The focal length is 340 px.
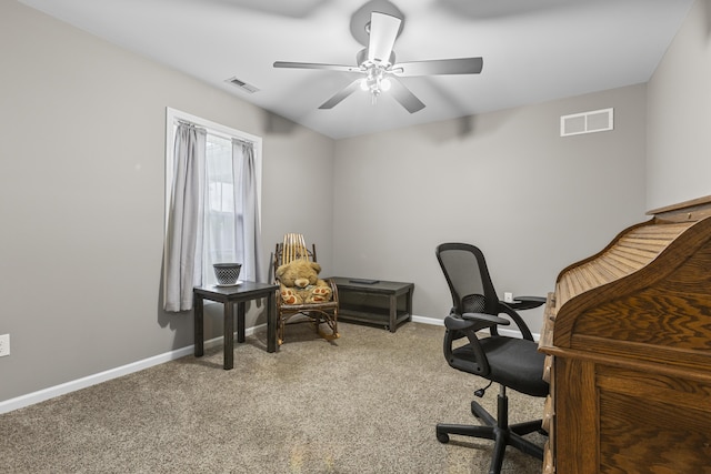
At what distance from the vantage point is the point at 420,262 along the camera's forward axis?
4.18m

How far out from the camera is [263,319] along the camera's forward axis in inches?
149

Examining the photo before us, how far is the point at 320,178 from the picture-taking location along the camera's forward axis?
4605 millimetres

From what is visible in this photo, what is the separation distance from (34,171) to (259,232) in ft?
5.97

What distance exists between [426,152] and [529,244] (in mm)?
1588

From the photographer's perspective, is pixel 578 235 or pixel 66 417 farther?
pixel 578 235

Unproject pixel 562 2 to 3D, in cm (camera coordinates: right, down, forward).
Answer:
(123, -139, 200)

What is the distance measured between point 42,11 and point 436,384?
11.9 feet

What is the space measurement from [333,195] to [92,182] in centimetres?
290

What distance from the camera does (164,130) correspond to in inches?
112

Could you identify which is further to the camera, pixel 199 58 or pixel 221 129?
pixel 221 129

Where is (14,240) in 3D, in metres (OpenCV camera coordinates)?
(-2.08, 0.02, 2.06)

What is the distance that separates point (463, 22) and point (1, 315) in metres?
3.39

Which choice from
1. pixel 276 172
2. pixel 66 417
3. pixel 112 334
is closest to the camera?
pixel 66 417

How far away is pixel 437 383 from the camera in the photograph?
2.47 metres

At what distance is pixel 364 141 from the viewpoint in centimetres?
459

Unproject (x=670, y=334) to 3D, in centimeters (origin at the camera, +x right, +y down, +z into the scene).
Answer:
(68, 21, 73)

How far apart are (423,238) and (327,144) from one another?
1.89 meters

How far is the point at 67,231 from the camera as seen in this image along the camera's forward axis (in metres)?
2.28

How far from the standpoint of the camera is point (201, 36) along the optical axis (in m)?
2.41

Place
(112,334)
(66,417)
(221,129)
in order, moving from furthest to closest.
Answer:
(221,129)
(112,334)
(66,417)

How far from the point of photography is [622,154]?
313 cm

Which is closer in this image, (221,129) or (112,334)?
(112,334)
